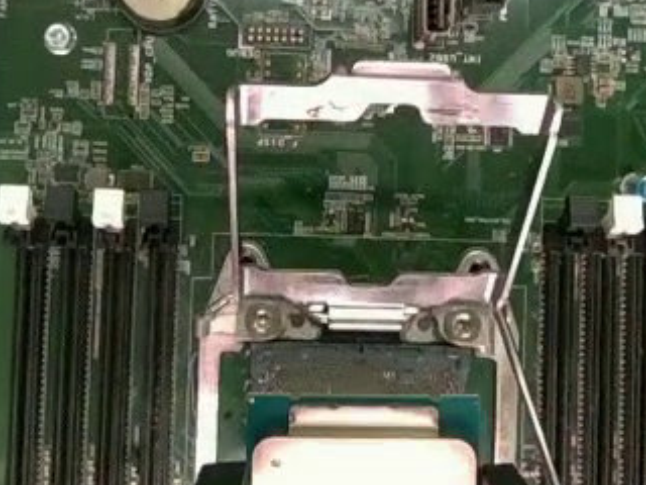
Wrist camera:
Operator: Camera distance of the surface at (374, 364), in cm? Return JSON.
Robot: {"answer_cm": 16.4}
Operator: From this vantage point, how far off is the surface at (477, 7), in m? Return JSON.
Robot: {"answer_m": 0.187}
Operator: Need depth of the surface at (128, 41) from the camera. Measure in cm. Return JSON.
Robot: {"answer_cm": 18.8}
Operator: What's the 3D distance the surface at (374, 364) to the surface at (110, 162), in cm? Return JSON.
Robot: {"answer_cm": 7.9}
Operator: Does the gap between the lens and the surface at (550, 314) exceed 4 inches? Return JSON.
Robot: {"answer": true}
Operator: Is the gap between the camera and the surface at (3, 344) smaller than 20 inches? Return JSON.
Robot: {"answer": true}
